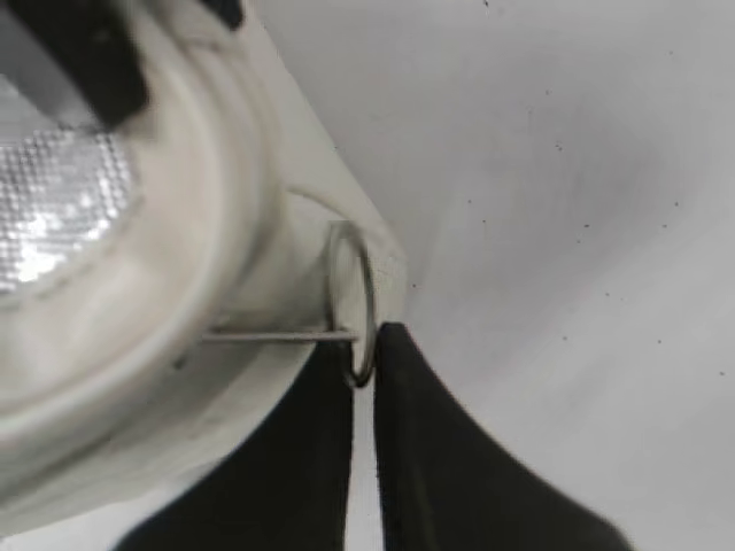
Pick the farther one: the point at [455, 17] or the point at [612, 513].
point at [455, 17]
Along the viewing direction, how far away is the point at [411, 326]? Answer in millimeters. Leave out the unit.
182
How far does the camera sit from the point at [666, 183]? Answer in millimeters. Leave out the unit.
178
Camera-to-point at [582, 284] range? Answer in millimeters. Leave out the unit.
177
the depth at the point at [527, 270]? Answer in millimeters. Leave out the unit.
180
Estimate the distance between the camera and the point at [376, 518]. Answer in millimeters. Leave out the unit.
174
